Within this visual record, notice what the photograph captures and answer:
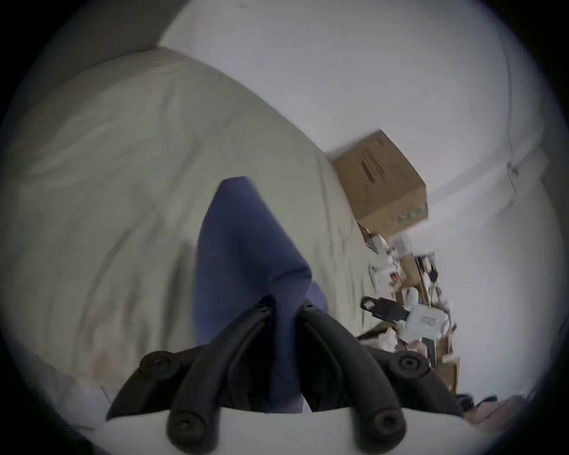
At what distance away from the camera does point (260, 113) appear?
0.676 m

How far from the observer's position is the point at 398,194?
2.692 feet

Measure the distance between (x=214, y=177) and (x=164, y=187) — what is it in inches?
4.55

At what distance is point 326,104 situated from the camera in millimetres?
861

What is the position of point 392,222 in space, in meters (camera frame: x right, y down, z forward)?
(0.749, -0.040, 1.021)

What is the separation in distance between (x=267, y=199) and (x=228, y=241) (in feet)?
1.037

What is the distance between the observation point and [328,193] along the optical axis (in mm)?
807

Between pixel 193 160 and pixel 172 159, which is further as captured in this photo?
pixel 193 160

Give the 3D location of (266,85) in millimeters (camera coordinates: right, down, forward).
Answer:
(-106, -815, 729)

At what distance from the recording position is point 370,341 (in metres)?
0.712

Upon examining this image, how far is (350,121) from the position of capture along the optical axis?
0.964 meters

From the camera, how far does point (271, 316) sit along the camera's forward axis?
0.084m

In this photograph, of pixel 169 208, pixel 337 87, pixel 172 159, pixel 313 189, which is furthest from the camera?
pixel 337 87

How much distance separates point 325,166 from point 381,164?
1.281ft

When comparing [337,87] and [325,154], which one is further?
[325,154]

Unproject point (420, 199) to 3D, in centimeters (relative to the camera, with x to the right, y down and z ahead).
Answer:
(84.0, -17.7, 81.7)

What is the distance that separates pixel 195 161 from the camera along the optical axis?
30.6 cm

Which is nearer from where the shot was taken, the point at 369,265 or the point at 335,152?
the point at 369,265

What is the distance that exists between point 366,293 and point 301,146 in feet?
2.650

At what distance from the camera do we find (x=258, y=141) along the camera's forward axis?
1.747 ft

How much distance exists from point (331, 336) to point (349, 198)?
1.112m

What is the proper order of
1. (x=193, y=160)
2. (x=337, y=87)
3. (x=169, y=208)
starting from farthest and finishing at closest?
(x=337, y=87) > (x=193, y=160) > (x=169, y=208)

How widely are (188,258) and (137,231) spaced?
0.293 feet
